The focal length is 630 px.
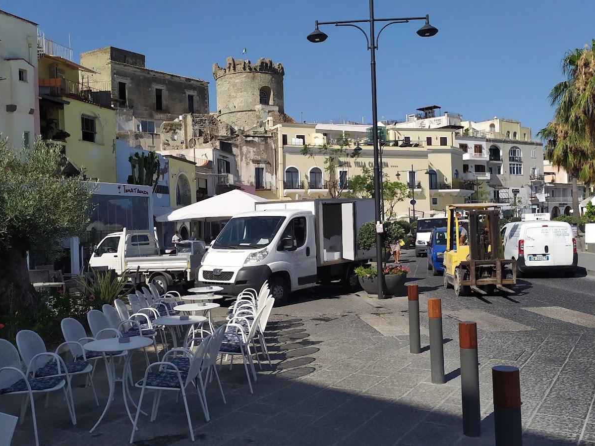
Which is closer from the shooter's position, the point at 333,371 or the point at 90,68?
the point at 333,371

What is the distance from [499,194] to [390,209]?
27.2 meters

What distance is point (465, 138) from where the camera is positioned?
7408 centimetres

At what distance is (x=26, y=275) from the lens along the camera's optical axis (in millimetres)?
9115

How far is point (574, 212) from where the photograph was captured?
133 feet

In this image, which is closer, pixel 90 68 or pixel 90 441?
pixel 90 441

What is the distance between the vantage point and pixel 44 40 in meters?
30.8

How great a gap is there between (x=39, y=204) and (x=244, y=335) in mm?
3411

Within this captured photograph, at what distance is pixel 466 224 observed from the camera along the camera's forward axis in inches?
679

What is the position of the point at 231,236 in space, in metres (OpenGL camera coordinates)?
(-1.58, -0.33, -15.14)

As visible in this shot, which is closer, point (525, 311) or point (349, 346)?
point (349, 346)

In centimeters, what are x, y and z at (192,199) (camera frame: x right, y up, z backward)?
(-686, 151, -4108)

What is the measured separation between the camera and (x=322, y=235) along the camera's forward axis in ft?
51.2

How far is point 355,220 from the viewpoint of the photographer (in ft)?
54.1

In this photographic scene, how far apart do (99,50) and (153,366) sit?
50802mm

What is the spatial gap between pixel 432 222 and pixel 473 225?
736 inches

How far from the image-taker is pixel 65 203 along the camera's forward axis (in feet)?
28.4

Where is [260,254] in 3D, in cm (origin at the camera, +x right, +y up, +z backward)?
(-83, -71, -1399)

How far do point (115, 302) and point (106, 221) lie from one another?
10393 millimetres

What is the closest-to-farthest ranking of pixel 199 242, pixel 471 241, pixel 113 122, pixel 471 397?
pixel 471 397, pixel 471 241, pixel 199 242, pixel 113 122

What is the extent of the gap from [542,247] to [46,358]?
15.0 m

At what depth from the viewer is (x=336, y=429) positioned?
17.7ft

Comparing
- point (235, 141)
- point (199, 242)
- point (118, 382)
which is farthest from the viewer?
point (235, 141)
